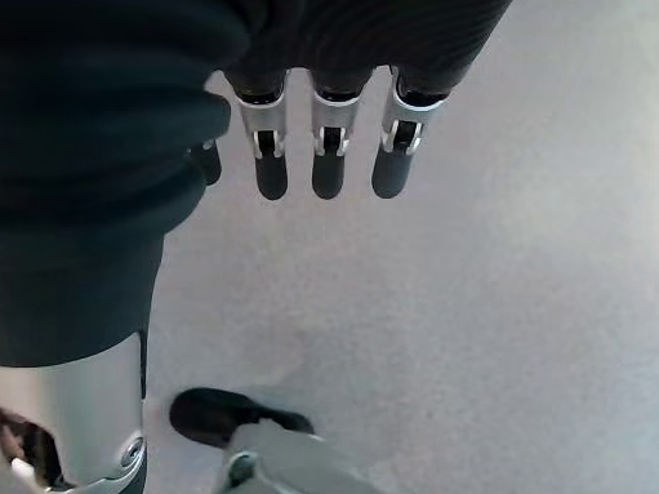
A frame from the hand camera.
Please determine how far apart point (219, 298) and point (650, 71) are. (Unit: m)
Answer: approximately 0.833 m
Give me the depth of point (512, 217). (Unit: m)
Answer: approximately 0.673 m
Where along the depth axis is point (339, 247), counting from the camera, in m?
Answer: approximately 0.634 m
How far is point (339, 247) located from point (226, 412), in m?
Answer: approximately 0.292 m
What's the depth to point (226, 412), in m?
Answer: approximately 0.501 m
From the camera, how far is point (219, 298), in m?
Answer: approximately 0.590 m
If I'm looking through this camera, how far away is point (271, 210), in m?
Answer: approximately 0.648 m
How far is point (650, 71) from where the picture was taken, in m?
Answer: approximately 0.791 m
